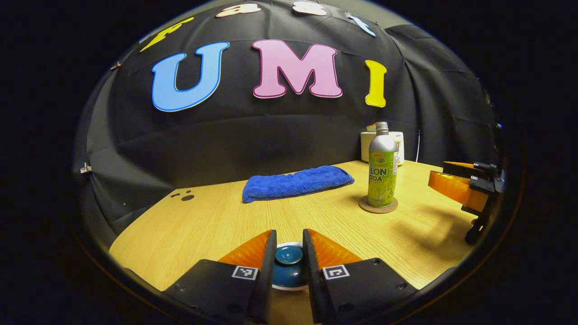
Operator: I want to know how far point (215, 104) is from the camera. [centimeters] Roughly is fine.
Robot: 43 cm.
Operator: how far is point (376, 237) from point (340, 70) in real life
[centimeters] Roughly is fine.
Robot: 69 cm.
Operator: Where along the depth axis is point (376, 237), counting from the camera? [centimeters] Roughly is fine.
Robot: 17 cm.
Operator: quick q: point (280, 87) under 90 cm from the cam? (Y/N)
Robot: Y.
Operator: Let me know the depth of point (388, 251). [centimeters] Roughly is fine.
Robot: 13 cm.
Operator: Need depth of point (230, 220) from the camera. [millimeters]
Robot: 296 mm.
